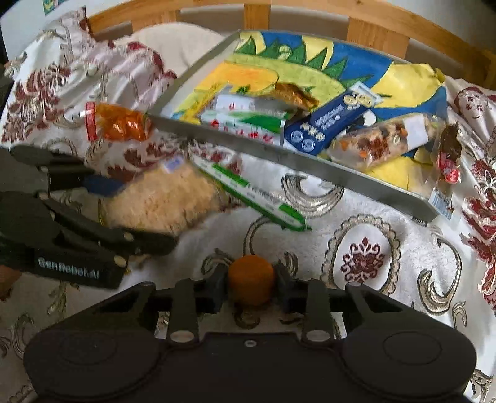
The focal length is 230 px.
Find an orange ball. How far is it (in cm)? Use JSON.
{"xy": [250, 274], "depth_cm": 12.3}
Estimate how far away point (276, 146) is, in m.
0.200
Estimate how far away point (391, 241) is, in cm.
15.9
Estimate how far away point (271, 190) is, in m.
0.210
